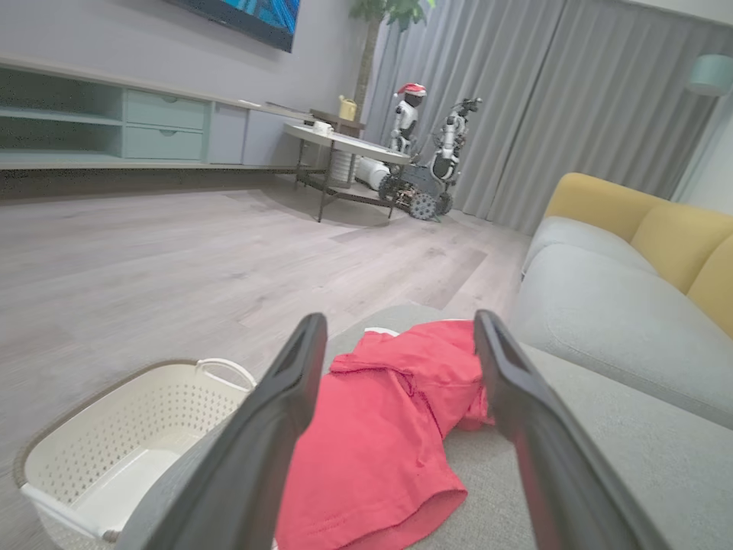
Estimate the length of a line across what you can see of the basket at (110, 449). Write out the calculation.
Physical size ≈ 29.1 cm
Edge pixels: (42, 526), (189, 362)
Size in the image = √((189 - 42)² + (526 - 362)²) = 220 px
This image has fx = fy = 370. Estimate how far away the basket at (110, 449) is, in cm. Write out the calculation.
Distance = focal length · physical size / size in the image = 370 · 29.1 / 220 = 48.9 cm
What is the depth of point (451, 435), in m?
0.338
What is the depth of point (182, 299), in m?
1.069
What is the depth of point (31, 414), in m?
0.626
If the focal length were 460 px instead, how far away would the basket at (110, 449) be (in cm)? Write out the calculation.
Distance = focal length · physical size / size in the image = 460 · 29.1 / 220 = 60.8 cm
